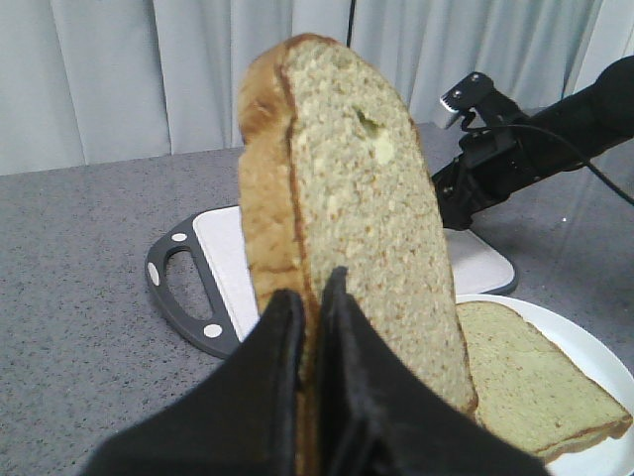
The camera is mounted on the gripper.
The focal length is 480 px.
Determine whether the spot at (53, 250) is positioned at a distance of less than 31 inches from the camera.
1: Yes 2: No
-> 1
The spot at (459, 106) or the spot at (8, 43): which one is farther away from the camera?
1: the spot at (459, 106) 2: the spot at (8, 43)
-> 2
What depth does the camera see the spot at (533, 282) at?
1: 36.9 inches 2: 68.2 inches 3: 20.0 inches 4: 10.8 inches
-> 3
